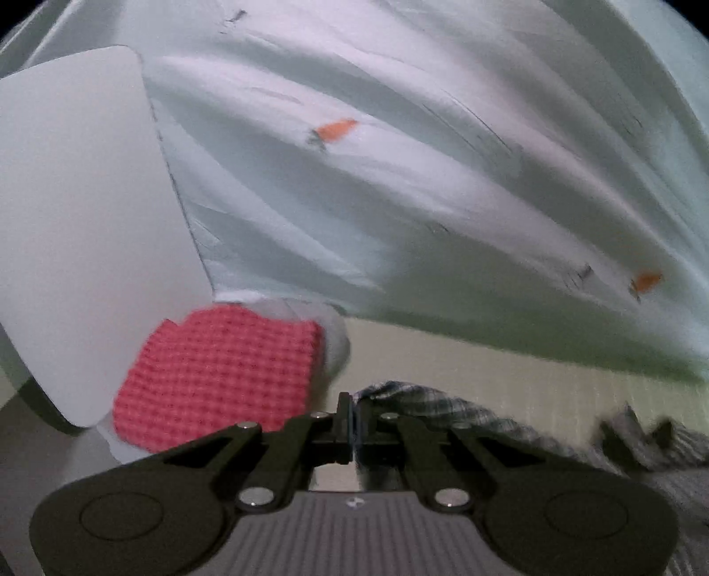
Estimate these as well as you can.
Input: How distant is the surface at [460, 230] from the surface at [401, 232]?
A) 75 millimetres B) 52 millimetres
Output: A
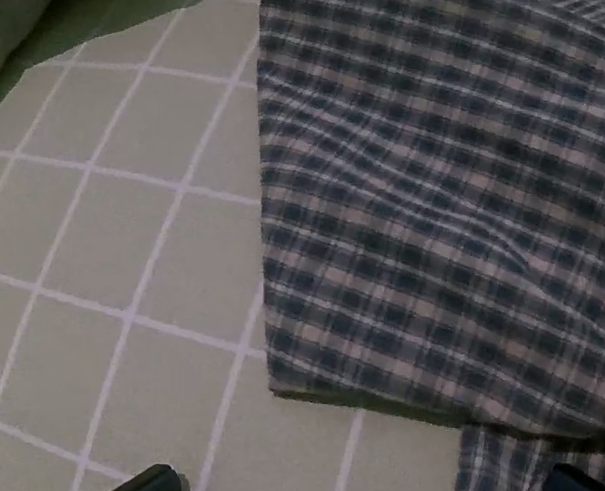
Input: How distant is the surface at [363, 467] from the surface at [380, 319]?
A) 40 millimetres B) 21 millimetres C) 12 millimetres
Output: A
